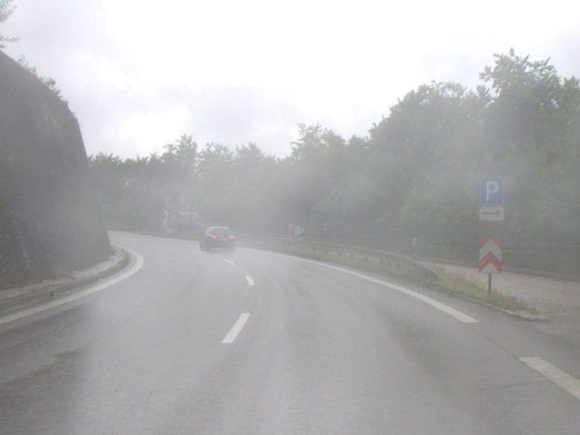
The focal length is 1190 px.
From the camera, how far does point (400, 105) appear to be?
2664cm

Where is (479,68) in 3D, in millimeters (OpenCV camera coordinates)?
(4235, -3159, 26360)

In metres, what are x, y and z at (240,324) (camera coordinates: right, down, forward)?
(-0.80, 1.69, 19.75)

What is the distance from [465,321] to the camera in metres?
26.5

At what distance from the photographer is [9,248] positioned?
28171 mm

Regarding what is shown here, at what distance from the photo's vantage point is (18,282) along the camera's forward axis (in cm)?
2798

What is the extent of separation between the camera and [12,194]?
29596 millimetres

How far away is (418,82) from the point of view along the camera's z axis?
86.8ft

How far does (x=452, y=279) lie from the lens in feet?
87.1

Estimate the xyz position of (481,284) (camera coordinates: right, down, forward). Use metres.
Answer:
(4.31, 1.44, 26.45)

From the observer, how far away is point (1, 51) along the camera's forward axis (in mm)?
34312

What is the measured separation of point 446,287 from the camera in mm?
26666
